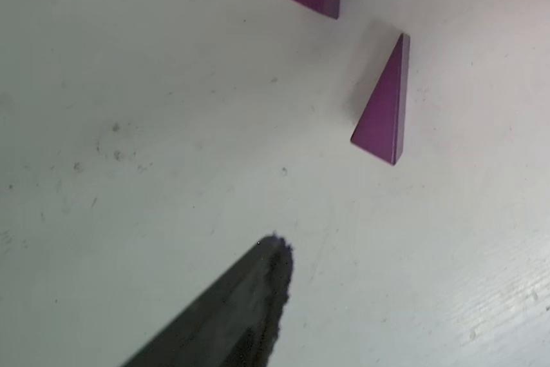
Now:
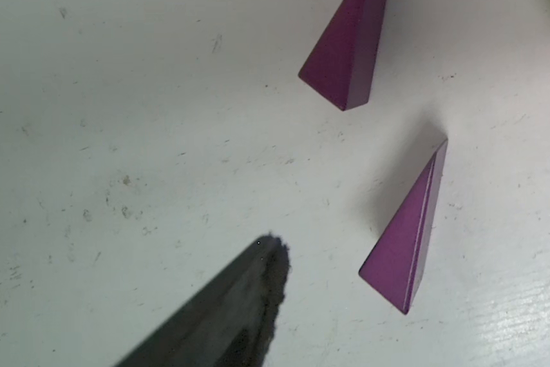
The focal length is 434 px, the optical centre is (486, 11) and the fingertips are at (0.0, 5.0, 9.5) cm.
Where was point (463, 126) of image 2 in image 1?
[420, 24]
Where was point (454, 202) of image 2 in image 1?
[421, 86]
